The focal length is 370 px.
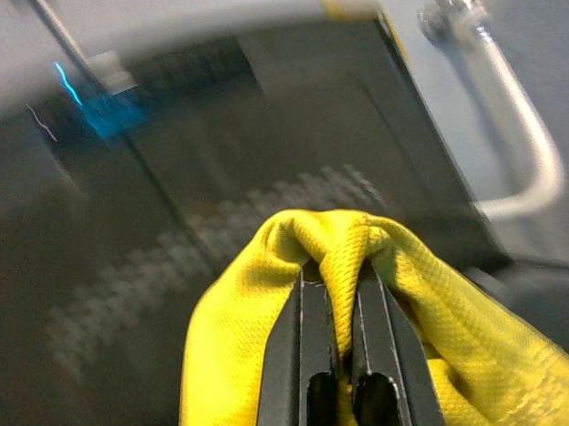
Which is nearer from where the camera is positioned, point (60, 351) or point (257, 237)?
point (257, 237)

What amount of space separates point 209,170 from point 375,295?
229 millimetres

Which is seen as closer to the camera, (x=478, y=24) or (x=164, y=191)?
(x=164, y=191)

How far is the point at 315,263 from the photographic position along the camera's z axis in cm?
9.6

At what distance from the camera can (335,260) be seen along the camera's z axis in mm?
86

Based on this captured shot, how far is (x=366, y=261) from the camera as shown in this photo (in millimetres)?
92

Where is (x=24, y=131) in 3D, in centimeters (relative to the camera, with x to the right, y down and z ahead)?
(-18.3, -5.7, 26.1)

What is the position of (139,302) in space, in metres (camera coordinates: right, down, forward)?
(-0.105, 0.065, 0.268)

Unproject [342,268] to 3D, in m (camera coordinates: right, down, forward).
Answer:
(0.013, 0.013, 0.084)

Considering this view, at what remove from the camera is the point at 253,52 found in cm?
31.2

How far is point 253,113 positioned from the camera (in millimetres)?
305

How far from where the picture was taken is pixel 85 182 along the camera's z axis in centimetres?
26.3

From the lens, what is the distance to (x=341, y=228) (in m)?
0.092

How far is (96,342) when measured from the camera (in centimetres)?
25.9

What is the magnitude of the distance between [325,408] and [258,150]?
0.252 m

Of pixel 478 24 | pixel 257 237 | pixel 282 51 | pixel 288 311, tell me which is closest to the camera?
pixel 288 311

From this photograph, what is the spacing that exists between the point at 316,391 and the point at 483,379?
0.052m

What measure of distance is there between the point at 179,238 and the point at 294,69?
171 mm

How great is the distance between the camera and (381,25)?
352 millimetres

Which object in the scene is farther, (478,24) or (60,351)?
(478,24)

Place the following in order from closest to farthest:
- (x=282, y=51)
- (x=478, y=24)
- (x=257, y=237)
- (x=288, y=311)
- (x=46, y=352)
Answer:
(x=288, y=311)
(x=257, y=237)
(x=46, y=352)
(x=282, y=51)
(x=478, y=24)

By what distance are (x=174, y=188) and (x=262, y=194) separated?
6.8 centimetres

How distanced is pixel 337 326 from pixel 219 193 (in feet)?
0.736
